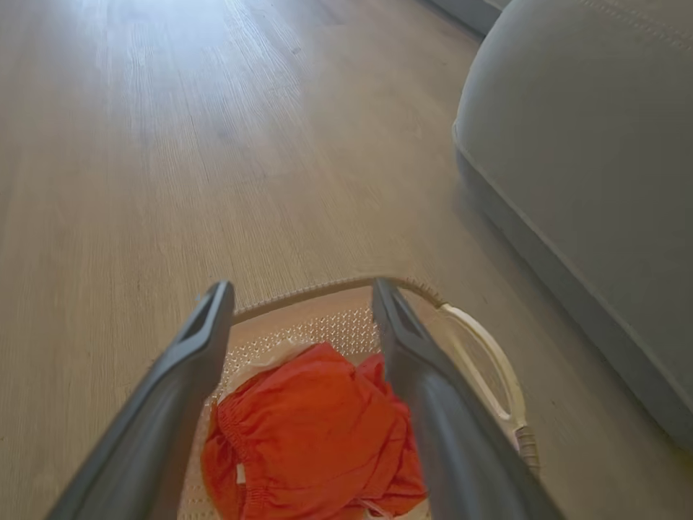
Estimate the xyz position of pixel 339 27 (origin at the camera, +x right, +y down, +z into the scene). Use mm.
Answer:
(-20, -697, 1034)

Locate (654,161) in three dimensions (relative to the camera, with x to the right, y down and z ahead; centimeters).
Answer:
(26.2, -8.4, 31.3)

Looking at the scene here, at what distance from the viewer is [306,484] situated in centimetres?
32.6

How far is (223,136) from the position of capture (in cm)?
71.0

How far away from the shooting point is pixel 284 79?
84.8 centimetres

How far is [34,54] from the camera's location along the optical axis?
90.4 cm

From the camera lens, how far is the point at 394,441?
1.154 ft

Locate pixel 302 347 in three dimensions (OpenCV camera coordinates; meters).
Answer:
(-0.050, 0.097, 0.396)

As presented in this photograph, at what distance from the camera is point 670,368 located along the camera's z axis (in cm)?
34.8

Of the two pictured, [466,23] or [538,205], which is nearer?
[538,205]

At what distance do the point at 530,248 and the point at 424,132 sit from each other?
38.1cm

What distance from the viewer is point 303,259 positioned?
54.8 cm

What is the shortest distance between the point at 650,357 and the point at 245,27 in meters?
1.190

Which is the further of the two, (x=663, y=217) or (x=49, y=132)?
(x=49, y=132)

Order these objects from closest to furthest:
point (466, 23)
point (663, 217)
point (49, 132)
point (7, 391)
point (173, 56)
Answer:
point (663, 217), point (7, 391), point (49, 132), point (173, 56), point (466, 23)

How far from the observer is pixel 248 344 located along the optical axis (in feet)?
1.188

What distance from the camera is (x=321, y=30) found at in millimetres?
1013

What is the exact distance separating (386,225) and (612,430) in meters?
0.394

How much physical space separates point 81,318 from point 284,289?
29.1cm

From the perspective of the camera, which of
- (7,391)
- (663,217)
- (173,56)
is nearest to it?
(663,217)

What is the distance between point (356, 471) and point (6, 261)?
24.26 inches

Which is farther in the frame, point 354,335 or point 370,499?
point 354,335

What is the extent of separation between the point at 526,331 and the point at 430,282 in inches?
5.55
